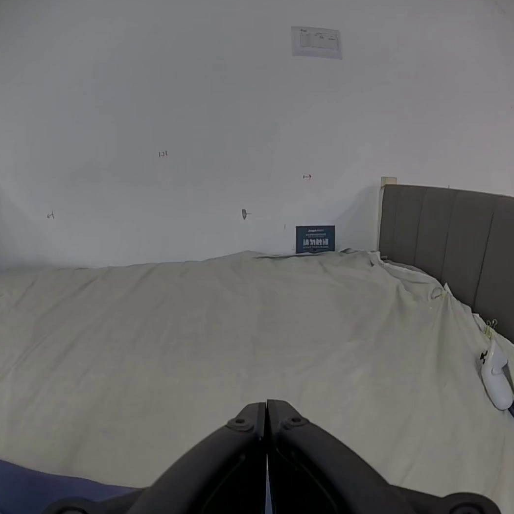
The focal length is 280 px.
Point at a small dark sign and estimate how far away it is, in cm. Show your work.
Pixel: (312, 237)
Opposite edges: (296, 239), (334, 239)
Size in the image = 334 - 296 = 38 px
Real size ≈ 17.4 cm
Distance = focal length * real size / size in the image = 280 * 17.4 / 38 = 128.2 cm
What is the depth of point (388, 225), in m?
1.009
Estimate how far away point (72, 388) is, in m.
0.379
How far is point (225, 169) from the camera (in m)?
1.083
